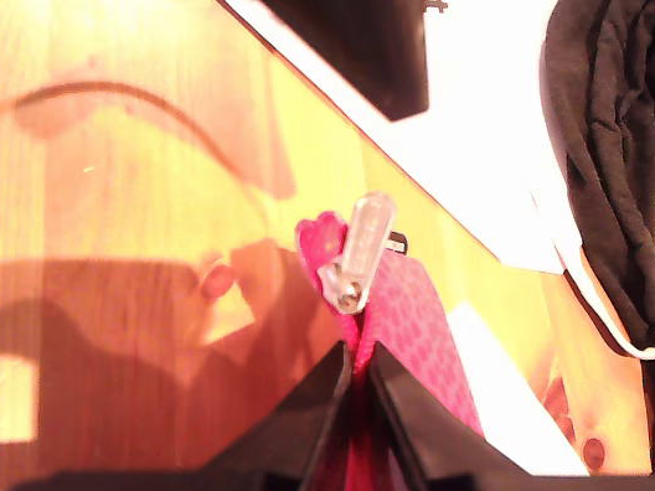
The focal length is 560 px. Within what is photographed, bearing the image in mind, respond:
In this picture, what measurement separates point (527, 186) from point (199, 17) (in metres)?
0.193

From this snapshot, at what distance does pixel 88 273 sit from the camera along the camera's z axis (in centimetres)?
22.4

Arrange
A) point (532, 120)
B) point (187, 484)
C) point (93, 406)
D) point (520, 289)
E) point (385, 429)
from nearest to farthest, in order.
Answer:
point (187, 484)
point (385, 429)
point (93, 406)
point (520, 289)
point (532, 120)

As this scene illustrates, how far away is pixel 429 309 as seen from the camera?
0.155m

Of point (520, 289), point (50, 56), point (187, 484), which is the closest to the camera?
point (187, 484)

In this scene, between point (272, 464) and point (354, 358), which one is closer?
point (272, 464)

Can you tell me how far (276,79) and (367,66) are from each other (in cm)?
16.3

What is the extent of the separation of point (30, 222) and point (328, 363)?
16.0cm

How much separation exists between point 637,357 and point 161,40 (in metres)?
0.281

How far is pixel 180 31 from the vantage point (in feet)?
0.882

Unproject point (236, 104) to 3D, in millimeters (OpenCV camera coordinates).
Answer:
(-43, -67, 267)

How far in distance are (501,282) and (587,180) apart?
7.9 cm

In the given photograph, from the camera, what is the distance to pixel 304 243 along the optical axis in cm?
13.1

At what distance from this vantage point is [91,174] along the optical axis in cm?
23.6

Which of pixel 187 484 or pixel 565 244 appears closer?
pixel 187 484

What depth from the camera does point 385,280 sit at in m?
0.144

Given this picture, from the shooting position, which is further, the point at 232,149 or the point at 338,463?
the point at 232,149

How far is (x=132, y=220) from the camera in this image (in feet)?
0.773

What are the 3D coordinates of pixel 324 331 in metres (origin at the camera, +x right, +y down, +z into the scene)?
(-0.001, 0.038, 0.247)

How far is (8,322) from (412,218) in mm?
178

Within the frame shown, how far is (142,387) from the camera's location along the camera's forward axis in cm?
21.8

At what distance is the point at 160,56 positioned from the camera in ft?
0.859

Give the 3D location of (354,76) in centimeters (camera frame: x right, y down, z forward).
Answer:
(0.6, -3.8, 12.6)
